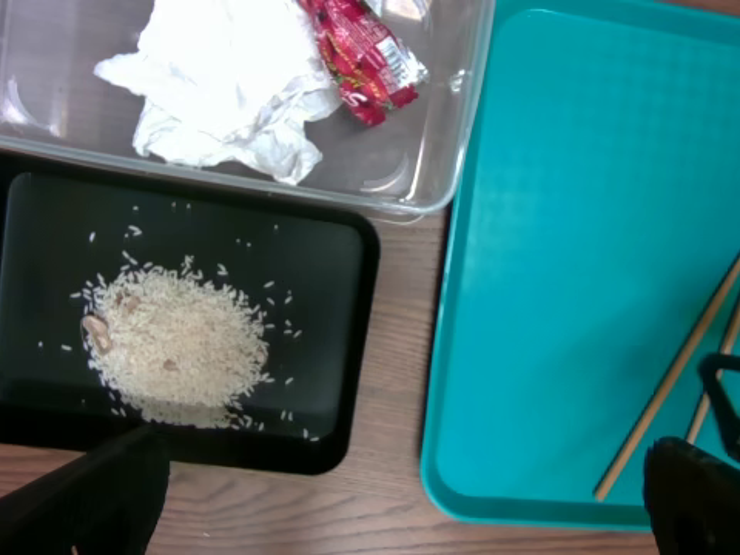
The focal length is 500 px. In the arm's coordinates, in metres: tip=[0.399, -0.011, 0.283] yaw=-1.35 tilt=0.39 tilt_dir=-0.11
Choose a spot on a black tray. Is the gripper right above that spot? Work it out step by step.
Black tray: pixel (17, 392)
Where the gripper would land: (356, 291)
Offset right in the picture ≈ -0.245 m
Offset up in the picture ≈ -0.074 m
Picture right, in the arm's axes = (cos(yaw), sin(yaw)) = (cos(-1.35), sin(-1.35)) = (0.219, -0.976)
Picture up, in the arm's axes = (-sin(yaw), cos(yaw)) = (0.976, 0.219)
Move = offset right × picture right + offset up × picture up = -0.245 × (0.219, -0.976) + (-0.074) × (0.976, 0.219) = (-0.126, 0.223) m
Goal = tip + move = (0.399, -0.011) + (-0.126, 0.223) = (0.273, 0.212) m
Distance to move = √((-0.126)² + 0.223²) = 0.256 m
Lined up (within 0.02 m)? 0.256 ≥ 0.02, so no
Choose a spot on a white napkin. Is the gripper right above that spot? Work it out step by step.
White napkin: pixel (227, 70)
Where the gripper would land: (356, 291)
Offset right in the picture ≈ -0.087 m
Offset up in the picture ≈ 0.151 m
Picture right, in the arm's axes = (cos(yaw), sin(yaw)) = (cos(-1.35), sin(-1.35)) = (0.219, -0.976)
Picture up, in the arm's axes = (-sin(yaw), cos(yaw)) = (0.976, 0.219)
Move = offset right × picture right + offset up × picture up = -0.087 × (0.219, -0.976) + 0.151 × (0.976, 0.219) = (0.128, 0.118) m
Goal = tip + move = (0.399, -0.011) + (0.128, 0.118) = (0.527, 0.107) m
Distance to move = √(0.128² + 0.118²) = 0.174 m
Lined up (within 0.02 m)? 0.174 ≥ 0.02, so no
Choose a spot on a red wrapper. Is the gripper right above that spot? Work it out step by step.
Red wrapper: pixel (378, 70)
Where the gripper would land: (356, 291)
Offset right in the picture ≈ 0.013 m
Offset up in the picture ≈ 0.155 m
Picture right, in the arm's axes = (cos(yaw), sin(yaw)) = (cos(-1.35), sin(-1.35)) = (0.219, -0.976)
Picture up, in the arm's axes = (-sin(yaw), cos(yaw)) = (0.976, 0.219)
Move = offset right × picture right + offset up × picture up = 0.013 × (0.219, -0.976) + 0.155 × (0.976, 0.219) = (0.154, 0.021) m
Goal = tip + move = (0.399, -0.011) + (0.154, 0.021) = (0.553, 0.010) m
Distance to move = √(0.154² + 0.021²) = 0.155 m
Lined up (within 0.02 m)? 0.155 ≥ 0.02, so no
